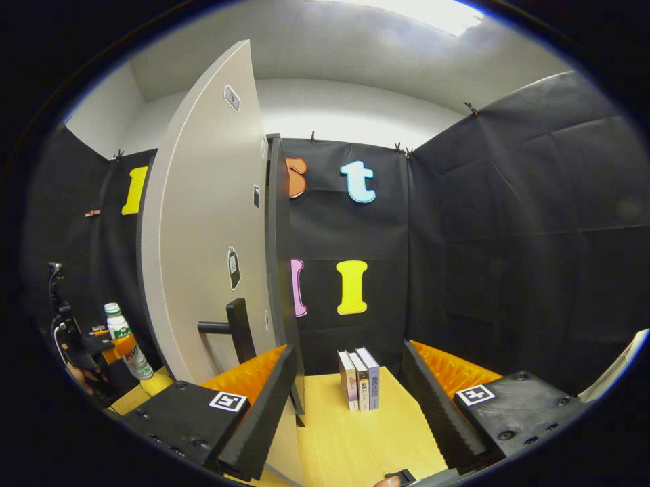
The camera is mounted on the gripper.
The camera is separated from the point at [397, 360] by one hundred three centimetres.
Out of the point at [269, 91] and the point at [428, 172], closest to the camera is the point at [428, 172].
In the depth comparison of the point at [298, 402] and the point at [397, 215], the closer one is the point at [298, 402].
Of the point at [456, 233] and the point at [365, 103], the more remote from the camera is the point at [365, 103].
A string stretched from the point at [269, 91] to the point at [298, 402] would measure one hundred eighty-nine centimetres.
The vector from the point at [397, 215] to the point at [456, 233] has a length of thirty-nine centimetres.
